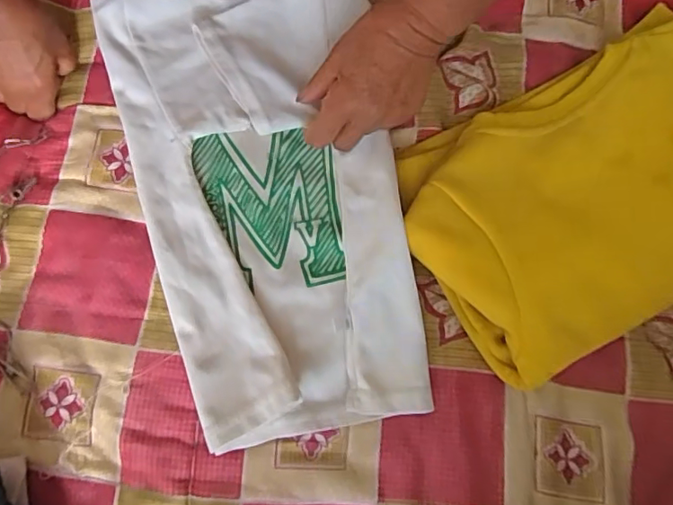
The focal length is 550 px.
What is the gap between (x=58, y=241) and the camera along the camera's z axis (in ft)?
1.42

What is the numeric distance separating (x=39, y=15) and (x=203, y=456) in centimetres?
37.5

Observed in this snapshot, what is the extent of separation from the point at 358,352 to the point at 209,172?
7.73 inches

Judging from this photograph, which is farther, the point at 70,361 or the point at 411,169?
the point at 411,169

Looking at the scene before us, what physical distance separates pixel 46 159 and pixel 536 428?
469mm

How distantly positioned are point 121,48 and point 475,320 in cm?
38.5

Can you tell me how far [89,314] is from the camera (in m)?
0.44

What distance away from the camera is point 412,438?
1.527 ft

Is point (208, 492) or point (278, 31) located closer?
point (208, 492)

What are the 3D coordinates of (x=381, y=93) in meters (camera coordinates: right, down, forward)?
(0.031, -0.118, 0.396)

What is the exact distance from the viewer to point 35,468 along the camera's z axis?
418mm

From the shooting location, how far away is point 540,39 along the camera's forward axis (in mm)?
518

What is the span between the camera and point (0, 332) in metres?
0.43

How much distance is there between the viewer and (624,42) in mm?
502

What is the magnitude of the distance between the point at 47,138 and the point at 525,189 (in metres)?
0.42

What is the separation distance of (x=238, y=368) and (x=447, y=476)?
7.19 inches

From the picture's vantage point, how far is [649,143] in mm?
483

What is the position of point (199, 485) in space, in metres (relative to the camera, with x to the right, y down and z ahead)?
(-0.109, 0.177, 0.436)

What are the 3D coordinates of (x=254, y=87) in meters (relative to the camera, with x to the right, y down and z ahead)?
(-0.074, -0.148, 0.469)

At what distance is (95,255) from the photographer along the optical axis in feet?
1.45

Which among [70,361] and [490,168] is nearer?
[70,361]
